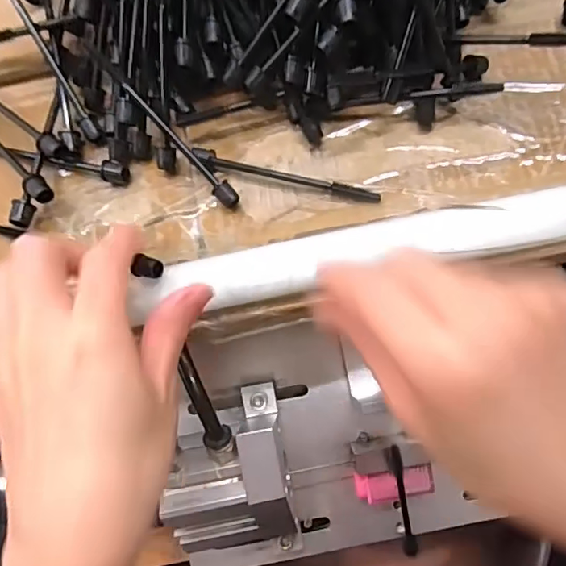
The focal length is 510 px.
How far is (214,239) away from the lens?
0.27 meters

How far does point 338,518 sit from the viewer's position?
31.3 centimetres

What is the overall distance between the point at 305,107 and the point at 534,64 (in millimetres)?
129

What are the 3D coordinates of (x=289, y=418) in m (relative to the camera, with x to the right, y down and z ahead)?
(0.008, 0.091, 0.324)

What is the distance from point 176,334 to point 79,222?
101 mm

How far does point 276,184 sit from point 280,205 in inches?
0.51

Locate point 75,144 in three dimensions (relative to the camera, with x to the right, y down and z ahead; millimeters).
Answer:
(-104, -68, 301)

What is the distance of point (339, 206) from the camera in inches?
10.68

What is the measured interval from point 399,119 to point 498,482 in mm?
203

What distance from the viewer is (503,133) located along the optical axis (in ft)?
0.89

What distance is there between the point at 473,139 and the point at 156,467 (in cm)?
22.4

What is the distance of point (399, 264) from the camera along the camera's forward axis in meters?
0.16

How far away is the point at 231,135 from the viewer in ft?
0.97

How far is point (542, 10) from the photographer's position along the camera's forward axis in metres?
0.30

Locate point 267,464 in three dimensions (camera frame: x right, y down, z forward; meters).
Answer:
(-0.006, 0.096, 0.253)

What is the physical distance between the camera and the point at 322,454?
12.52 inches

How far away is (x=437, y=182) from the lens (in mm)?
266
